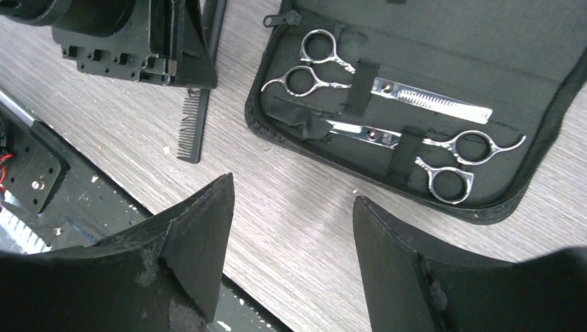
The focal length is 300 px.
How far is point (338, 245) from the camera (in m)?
0.241
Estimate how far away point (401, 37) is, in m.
0.219
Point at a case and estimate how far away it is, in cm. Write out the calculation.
Pixel: (492, 53)
Edge pixels: (245, 112), (565, 112)
Span in pixels = 565 - 245 = 320 px
Real span: about 22.5 cm
Distance = focal length * real span / span in pixels = 300 * 22.5 / 320 = 21.1 cm
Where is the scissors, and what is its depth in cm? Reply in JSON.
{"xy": [392, 90], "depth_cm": 21.8}
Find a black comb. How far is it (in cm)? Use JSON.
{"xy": [194, 110], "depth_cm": 27.3}
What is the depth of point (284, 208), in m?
0.252
